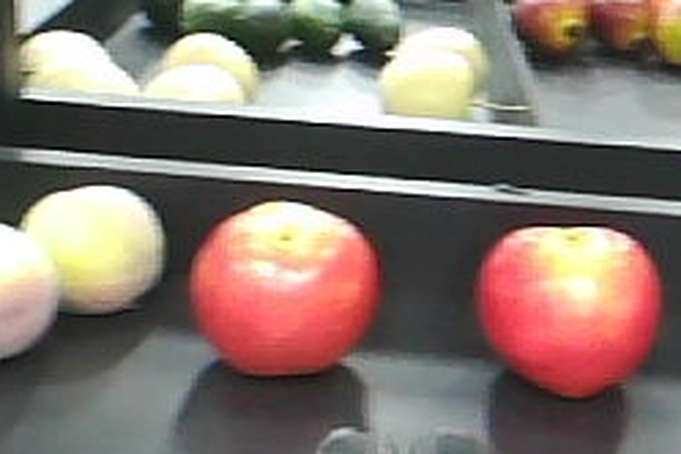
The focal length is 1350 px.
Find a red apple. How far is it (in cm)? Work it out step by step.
Position in the image: (567, 299)
Endpoints: (479, 313), (660, 313)
Span in pixels = 660 - 479 = 181 px
Actual span ≈ 9.7 cm
Depth = focal length · actual span / span in pixels = 1350 · 9.7 / 181 = 72.3 cm
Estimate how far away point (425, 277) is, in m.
0.839
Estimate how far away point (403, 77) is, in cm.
107.5
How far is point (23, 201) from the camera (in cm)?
84.6
